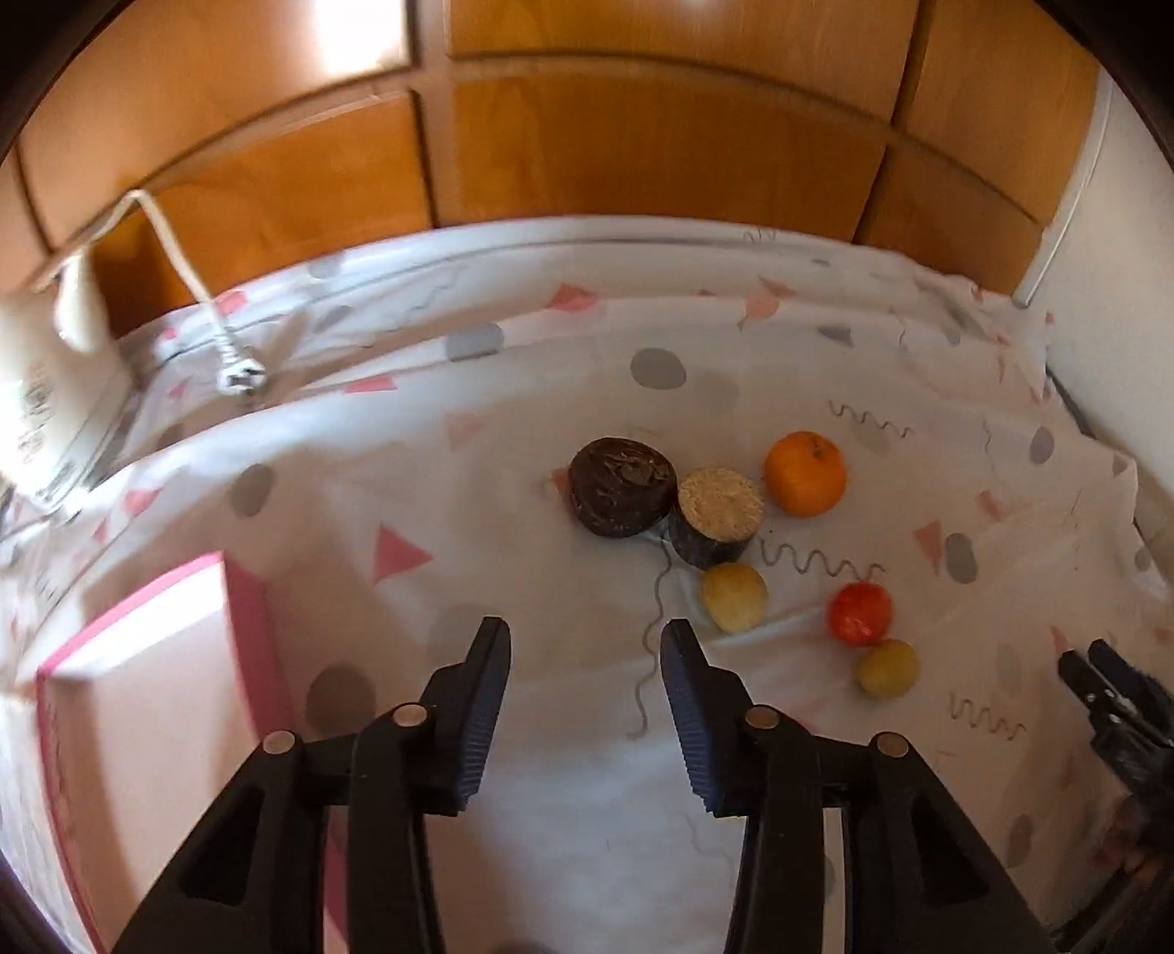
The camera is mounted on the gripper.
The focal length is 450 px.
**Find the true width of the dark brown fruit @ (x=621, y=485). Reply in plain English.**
I'd say 1.7 inches.

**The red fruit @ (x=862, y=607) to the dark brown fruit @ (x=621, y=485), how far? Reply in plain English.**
It's about 4.3 inches.

